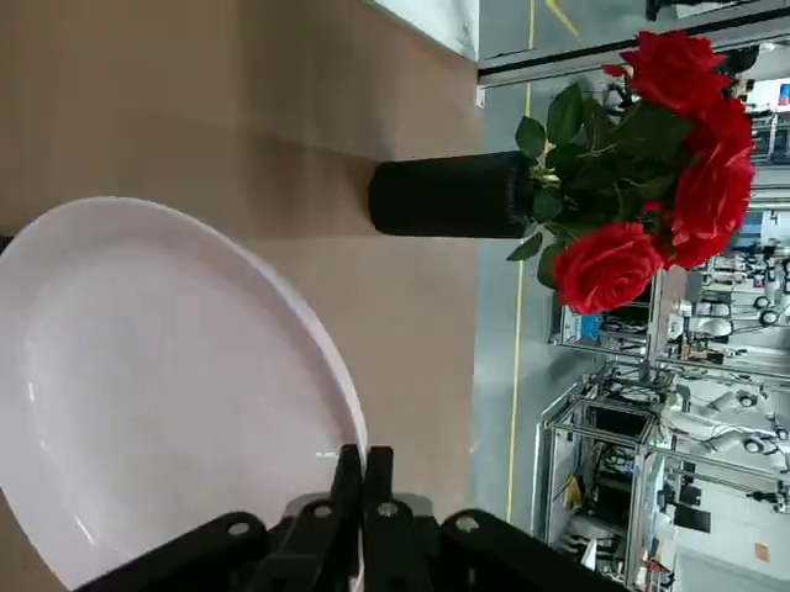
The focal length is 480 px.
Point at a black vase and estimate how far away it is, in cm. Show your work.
Position in the image: (447, 193)
Edge pixels: (449, 158), (449, 237)
Size in pixels = 237 − 158 = 79 px
Real size ≈ 8.9 cm
Distance = focal length × real size ÷ size in pixels = 480 × 8.9 ÷ 79 = 54.1 cm
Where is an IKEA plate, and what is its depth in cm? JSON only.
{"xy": [162, 384], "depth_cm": 18.0}
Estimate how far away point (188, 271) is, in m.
0.159
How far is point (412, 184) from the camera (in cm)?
55.9
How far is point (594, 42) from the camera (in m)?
0.636
